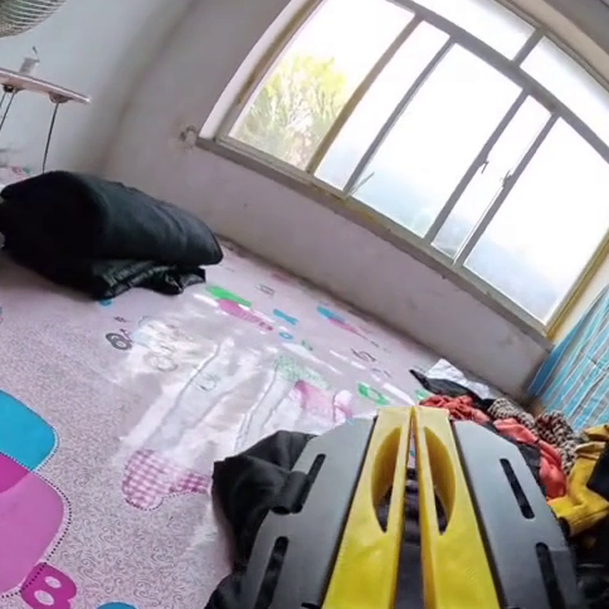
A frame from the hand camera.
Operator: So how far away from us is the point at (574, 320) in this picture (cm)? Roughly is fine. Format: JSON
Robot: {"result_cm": 190}
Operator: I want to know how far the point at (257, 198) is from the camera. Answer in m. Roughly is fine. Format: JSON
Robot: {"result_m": 2.07}
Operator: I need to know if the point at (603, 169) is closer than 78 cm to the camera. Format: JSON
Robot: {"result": false}
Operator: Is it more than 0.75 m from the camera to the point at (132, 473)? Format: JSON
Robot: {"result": false}
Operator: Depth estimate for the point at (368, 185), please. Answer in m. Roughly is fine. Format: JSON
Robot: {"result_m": 2.19}
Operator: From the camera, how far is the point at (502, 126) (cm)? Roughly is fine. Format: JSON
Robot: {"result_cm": 198}
